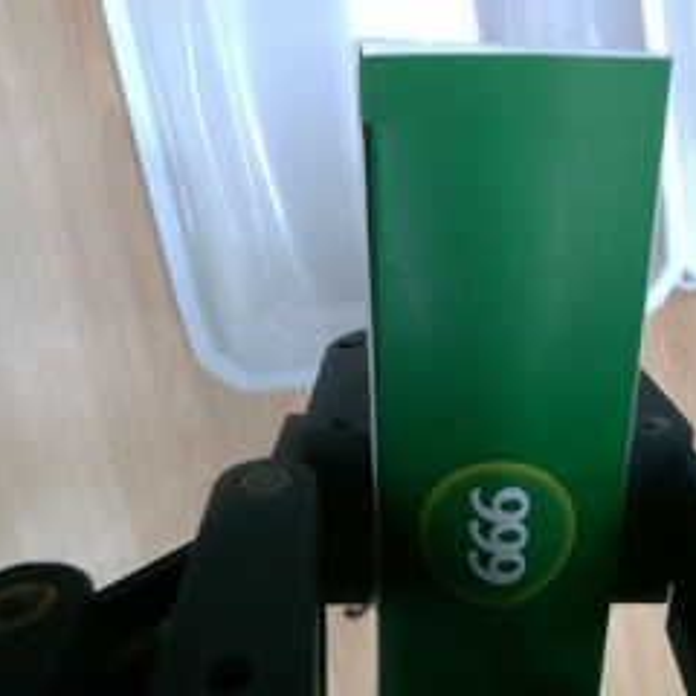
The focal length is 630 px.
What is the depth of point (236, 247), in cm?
32.7
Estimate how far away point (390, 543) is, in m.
0.076
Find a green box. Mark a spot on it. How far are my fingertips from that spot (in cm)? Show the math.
Where the fingertips would meet: pixel (469, 384), depth ≈ 11.2 cm
Green box: pixel (517, 134), depth ≈ 6.2 cm
Forward = object depth − fingertip depth = 6.2 − 11.2 = -5.0 cm
Right of the fingertips ≈ 0.1 cm
Down from the fingertips ≈ -2.7 cm
Distance = √(forward² + right² + down²) = √((-5.0)² + 0.1² + (-2.7)²) = 5.7 cm
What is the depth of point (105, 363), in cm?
33.6
